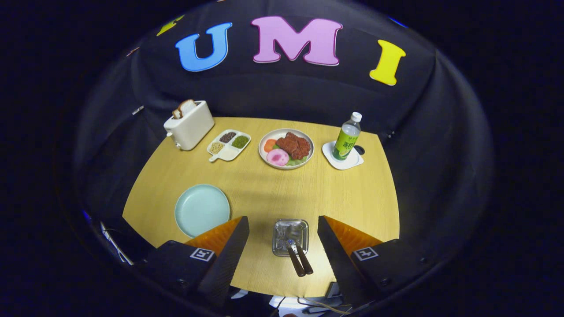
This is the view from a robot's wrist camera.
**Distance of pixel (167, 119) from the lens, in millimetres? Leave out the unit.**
722

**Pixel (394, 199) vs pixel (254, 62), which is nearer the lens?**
pixel (394, 199)

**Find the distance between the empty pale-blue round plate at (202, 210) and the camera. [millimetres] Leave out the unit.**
373

